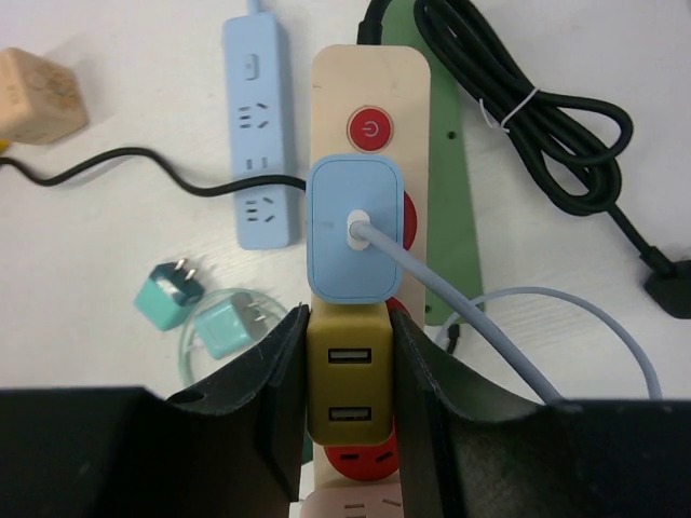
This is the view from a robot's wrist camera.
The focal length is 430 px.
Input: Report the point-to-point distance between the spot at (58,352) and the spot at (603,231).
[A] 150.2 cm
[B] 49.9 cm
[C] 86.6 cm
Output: B
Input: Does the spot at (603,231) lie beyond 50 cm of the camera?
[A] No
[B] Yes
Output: A
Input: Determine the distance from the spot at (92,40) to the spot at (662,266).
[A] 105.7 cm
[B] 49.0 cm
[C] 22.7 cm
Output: B
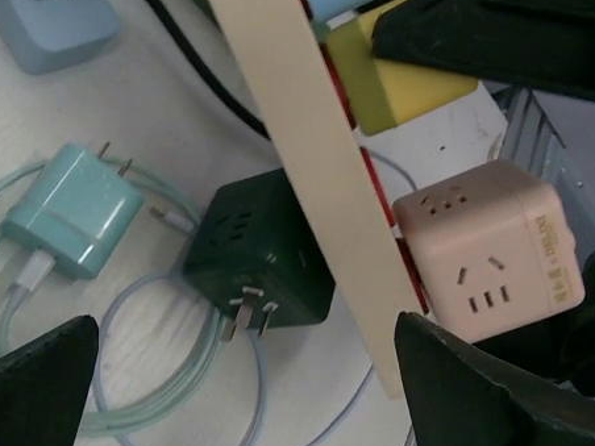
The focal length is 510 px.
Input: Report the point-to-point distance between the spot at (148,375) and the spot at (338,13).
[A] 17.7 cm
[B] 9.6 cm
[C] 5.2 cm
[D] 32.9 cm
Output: A
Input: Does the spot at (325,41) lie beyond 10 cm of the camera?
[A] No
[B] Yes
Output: B
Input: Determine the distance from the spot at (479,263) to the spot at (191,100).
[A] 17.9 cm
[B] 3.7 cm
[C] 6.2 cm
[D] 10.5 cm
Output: A
